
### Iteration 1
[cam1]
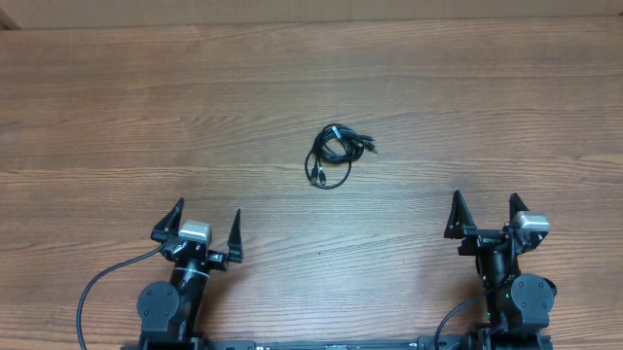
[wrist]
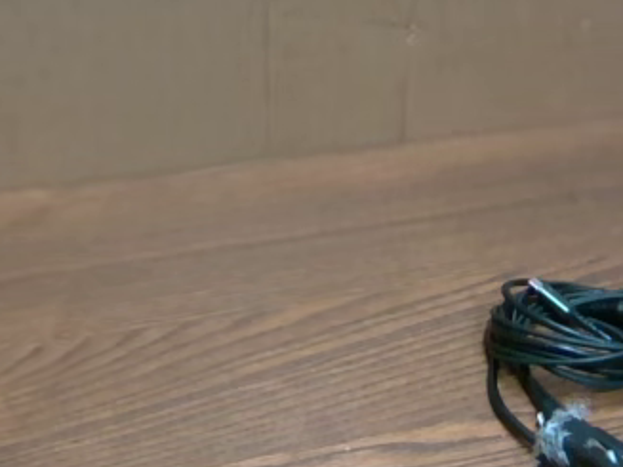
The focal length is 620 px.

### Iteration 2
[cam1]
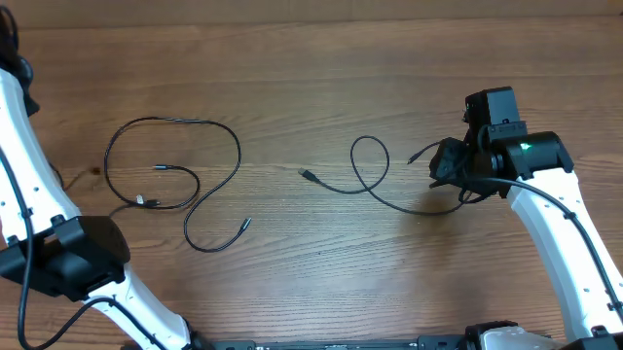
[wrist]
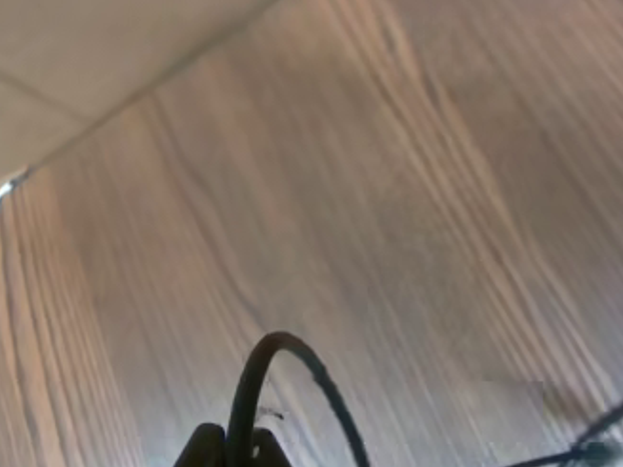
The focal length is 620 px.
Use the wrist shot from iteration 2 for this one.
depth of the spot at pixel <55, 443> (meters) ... 0.44
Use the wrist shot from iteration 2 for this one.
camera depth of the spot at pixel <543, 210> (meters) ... 0.36
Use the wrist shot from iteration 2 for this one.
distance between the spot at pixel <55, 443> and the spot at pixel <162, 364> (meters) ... 0.11
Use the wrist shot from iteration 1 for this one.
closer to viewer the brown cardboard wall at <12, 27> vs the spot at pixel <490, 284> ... spot at pixel <490, 284>
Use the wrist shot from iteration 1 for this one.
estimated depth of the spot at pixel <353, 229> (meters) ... 0.51
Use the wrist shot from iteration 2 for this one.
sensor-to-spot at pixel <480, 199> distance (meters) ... 0.37
